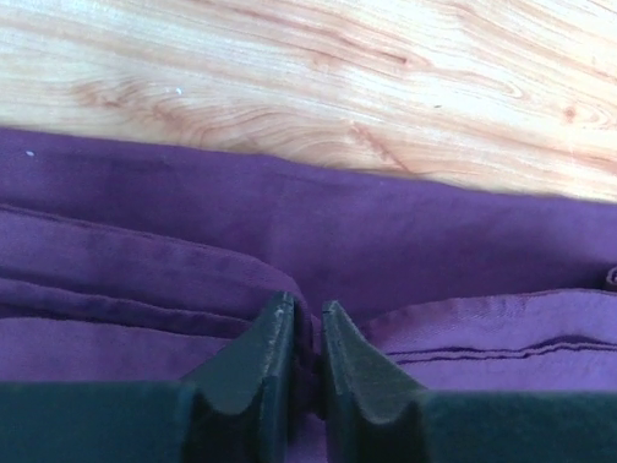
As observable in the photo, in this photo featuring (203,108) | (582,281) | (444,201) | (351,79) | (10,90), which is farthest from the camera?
(582,281)

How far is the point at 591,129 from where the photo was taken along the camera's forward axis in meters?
0.25

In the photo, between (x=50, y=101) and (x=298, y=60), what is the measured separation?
8.3 cm

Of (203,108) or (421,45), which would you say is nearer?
(203,108)

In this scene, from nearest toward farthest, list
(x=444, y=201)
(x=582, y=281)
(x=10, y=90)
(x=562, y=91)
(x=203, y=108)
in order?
(x=10, y=90) → (x=203, y=108) → (x=444, y=201) → (x=562, y=91) → (x=582, y=281)

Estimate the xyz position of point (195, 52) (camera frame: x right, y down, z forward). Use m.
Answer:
(-0.038, -0.059, 0.160)

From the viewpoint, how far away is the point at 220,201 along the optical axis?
0.548ft

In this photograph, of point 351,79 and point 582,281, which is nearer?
point 351,79

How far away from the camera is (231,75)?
0.544ft

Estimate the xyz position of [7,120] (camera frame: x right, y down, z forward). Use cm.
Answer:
(-8.8, -3.2, 14.0)

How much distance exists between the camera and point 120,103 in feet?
0.50

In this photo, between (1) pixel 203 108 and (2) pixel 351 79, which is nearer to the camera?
(1) pixel 203 108

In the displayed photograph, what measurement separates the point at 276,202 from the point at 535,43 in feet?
0.48

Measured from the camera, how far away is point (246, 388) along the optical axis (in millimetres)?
76

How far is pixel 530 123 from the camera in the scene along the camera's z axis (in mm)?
227

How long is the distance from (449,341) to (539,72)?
14.1cm

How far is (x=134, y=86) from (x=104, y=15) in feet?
0.07

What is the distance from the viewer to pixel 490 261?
22.4 cm

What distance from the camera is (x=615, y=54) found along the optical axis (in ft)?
0.81

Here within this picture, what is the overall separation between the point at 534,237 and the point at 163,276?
6.96 inches

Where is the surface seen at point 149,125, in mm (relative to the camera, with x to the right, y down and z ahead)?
(-52, -34, 156)

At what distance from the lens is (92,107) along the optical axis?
0.15m

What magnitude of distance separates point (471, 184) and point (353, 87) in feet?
0.24
